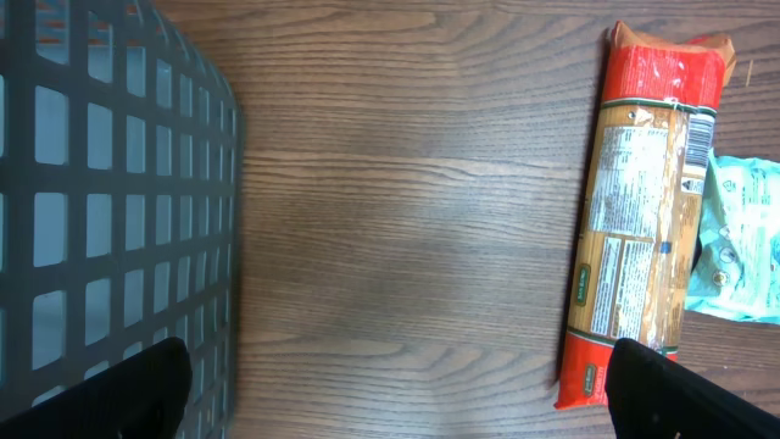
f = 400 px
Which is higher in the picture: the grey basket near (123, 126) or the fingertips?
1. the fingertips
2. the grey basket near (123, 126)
2. the grey basket near (123, 126)
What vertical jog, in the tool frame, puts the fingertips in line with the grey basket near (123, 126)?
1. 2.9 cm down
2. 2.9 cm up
2. 2.9 cm up
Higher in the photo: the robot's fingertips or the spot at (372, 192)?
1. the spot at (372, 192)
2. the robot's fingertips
1. the spot at (372, 192)
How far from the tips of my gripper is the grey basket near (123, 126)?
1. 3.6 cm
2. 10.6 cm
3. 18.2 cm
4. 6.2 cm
3. 18.2 cm
